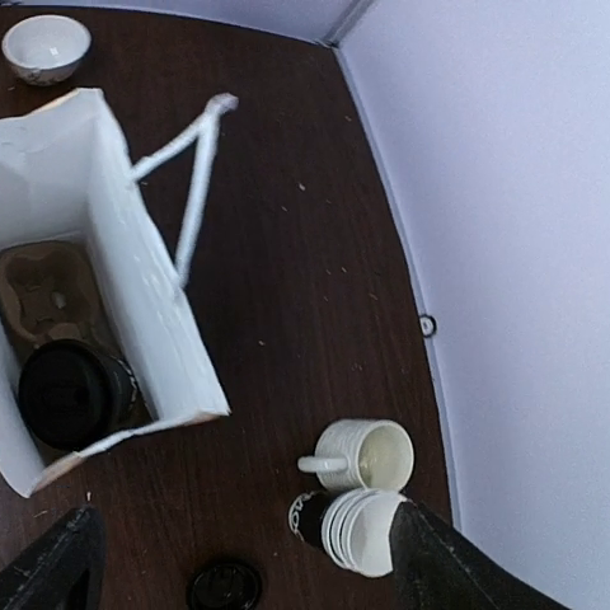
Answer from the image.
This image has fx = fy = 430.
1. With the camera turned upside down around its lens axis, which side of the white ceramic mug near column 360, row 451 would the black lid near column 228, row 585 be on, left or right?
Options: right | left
right
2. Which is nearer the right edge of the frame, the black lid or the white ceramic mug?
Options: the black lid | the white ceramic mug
the white ceramic mug
